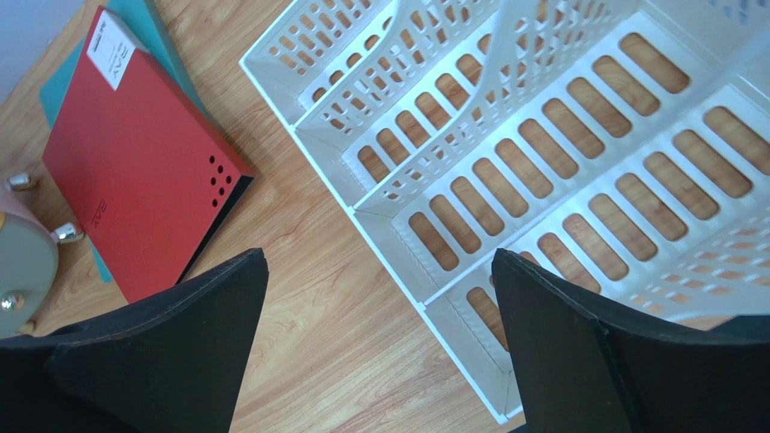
<question>The gripper tips — how far from the red folder (millimetres)? Leave out the unit.</question>
<answer>373</answer>
